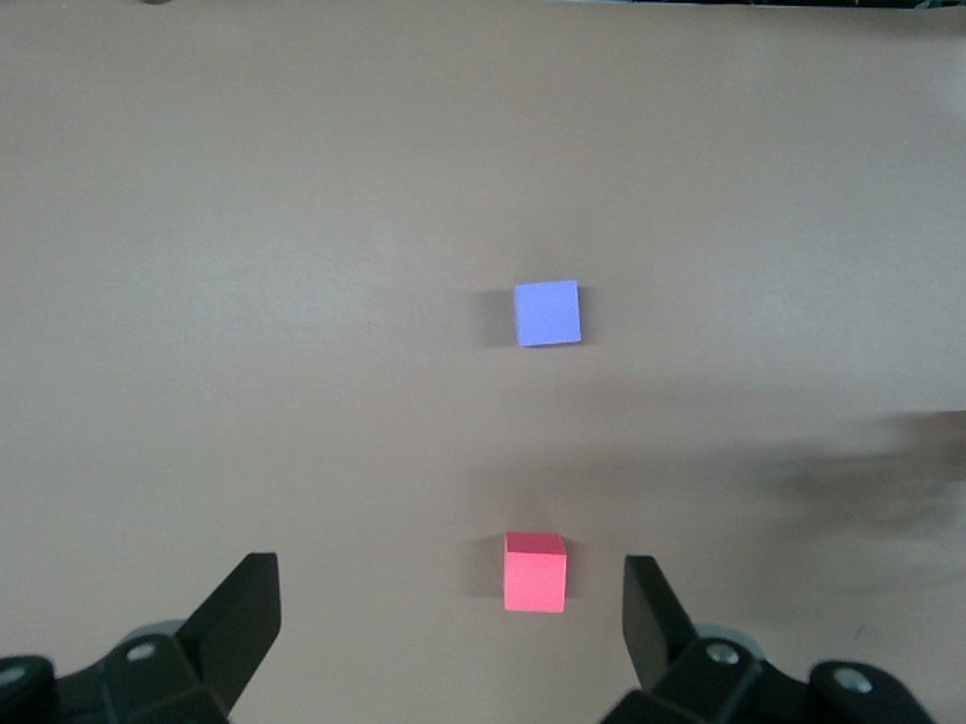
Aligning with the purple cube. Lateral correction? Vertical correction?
68 millimeters to the right, 80 millimeters up
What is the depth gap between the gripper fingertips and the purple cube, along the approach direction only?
approximately 422 millimeters
